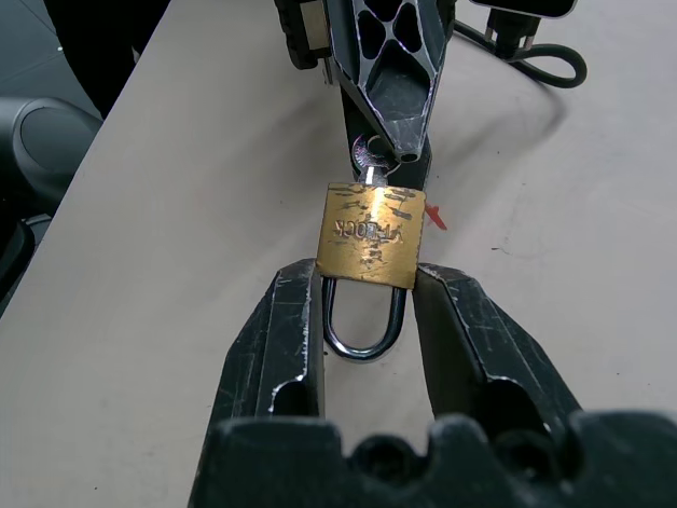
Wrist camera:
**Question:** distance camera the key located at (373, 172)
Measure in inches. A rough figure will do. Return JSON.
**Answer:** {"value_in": 5}

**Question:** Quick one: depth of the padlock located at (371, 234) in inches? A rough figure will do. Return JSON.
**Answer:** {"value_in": 4}

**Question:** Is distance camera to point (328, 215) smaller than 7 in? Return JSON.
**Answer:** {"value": true}

